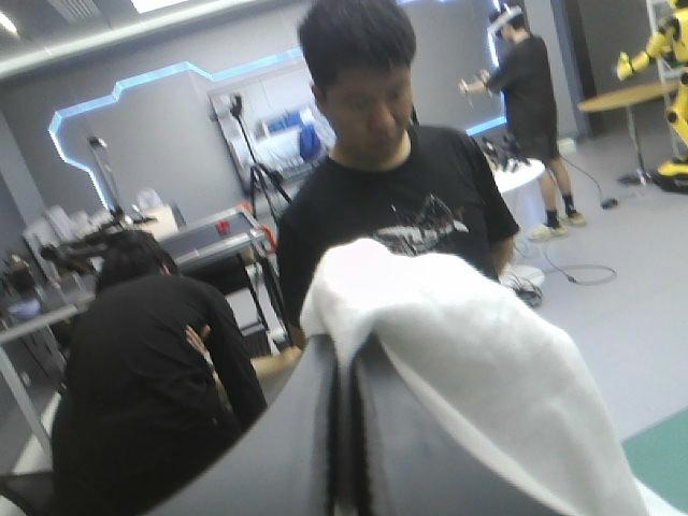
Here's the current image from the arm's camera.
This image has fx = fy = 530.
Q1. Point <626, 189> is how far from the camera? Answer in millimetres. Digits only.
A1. 4017

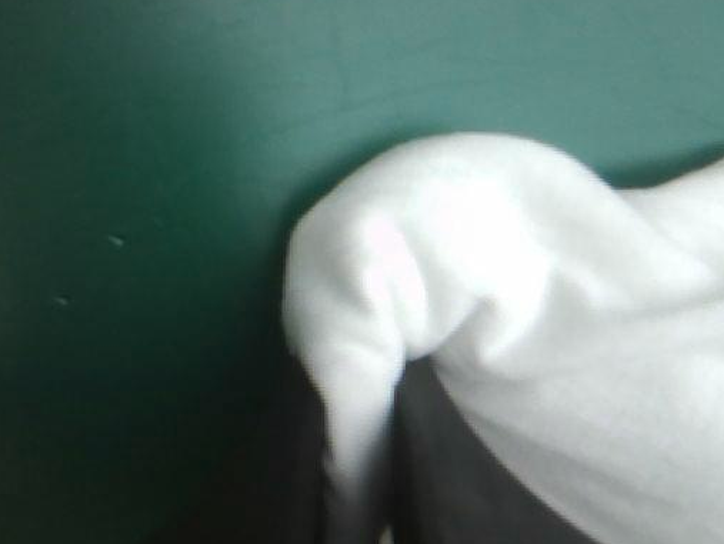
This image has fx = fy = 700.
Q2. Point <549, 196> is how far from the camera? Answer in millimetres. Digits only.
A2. 112

